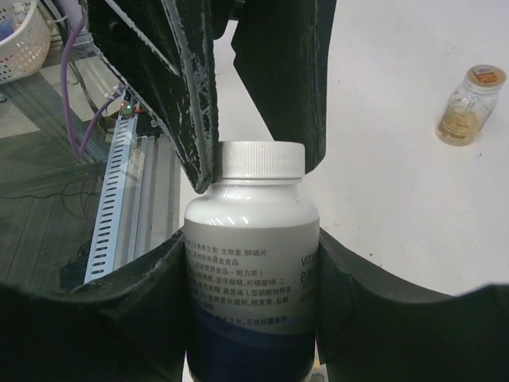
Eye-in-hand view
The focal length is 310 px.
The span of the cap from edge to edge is 0.5 in.
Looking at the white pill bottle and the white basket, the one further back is the white basket.
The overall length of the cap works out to 1.1 in.
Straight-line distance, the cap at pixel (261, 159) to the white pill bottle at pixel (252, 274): 1.4 in.
